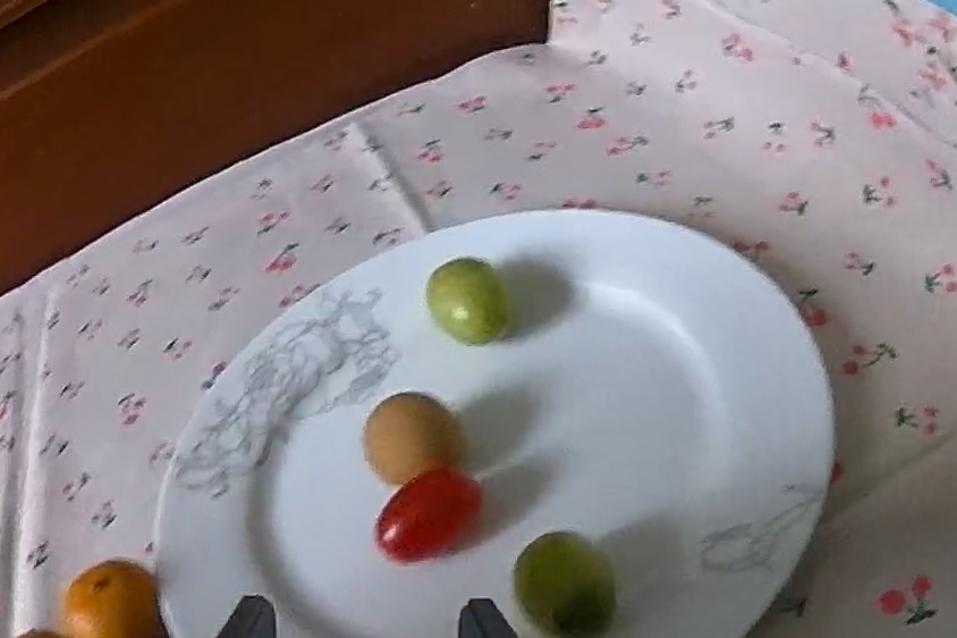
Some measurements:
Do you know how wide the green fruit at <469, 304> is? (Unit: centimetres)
2.6 centimetres.

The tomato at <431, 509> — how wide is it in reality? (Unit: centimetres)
2.1 centimetres.

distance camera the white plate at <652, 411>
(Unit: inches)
9.3 inches.

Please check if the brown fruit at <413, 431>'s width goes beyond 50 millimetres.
No.

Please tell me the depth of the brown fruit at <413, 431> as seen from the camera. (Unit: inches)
9.3 inches.

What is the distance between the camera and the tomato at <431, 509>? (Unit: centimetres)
22.4 centimetres.

